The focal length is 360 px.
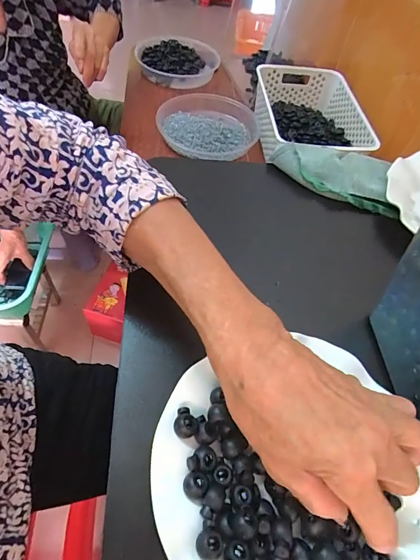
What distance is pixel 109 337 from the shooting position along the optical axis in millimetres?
1088

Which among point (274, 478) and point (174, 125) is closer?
point (274, 478)

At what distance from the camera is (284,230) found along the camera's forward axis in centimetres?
50.1

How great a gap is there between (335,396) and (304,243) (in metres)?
0.341

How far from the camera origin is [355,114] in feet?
2.550

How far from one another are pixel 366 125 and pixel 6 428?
795 millimetres

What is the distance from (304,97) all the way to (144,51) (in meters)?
0.527

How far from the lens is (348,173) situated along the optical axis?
429mm

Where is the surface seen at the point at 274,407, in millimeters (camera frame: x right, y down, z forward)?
(33, 66, 183)

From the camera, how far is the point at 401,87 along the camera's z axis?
0.805m

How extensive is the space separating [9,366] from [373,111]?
3.452ft

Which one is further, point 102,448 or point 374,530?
point 102,448

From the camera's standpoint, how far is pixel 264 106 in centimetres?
83.3

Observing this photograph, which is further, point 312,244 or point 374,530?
point 312,244

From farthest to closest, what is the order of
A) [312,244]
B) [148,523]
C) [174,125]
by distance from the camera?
[174,125] > [312,244] > [148,523]

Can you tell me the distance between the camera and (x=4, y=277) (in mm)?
902

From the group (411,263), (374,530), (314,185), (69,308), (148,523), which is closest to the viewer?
(374,530)

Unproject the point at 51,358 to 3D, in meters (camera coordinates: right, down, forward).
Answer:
(-0.209, 0.104, 0.470)

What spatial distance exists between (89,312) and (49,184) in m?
0.822

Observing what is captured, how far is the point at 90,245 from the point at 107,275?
14.8 centimetres

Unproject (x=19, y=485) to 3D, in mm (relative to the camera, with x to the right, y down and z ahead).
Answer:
(-176, 190, 329)

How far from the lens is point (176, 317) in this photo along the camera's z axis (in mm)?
333

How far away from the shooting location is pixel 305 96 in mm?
900
